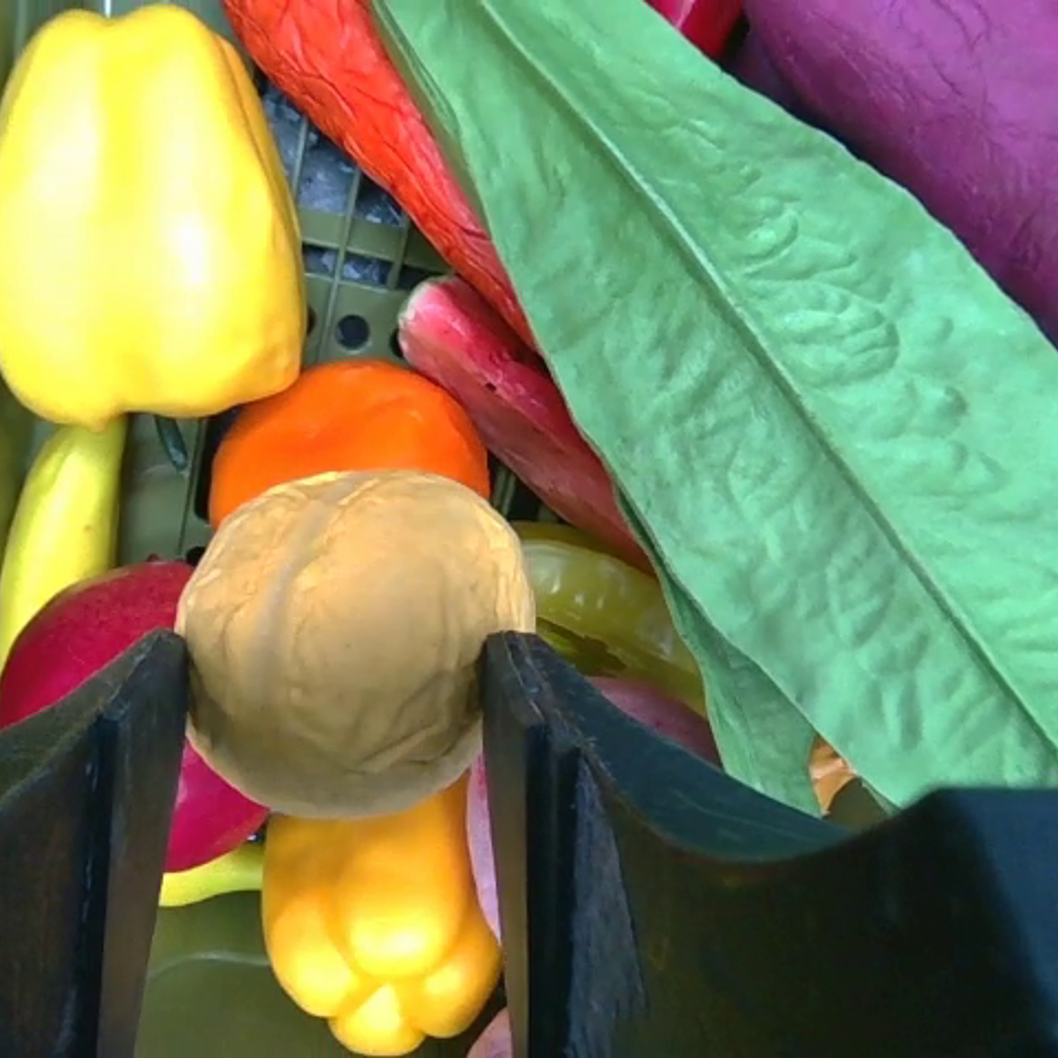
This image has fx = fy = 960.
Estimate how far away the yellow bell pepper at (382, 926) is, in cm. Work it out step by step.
Physical size ≈ 5.3 cm
Edge pixels: (268, 947), (476, 909)
Size in pixels = √((476 - 268)² + (947 - 909)²) = 211 px
Distance from the camera = focal length × physical size / size in pixels = 960 × 5.3 / 211 = 24.1 cm
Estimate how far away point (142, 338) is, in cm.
20.7
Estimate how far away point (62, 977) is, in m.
0.085
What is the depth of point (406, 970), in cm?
22.9
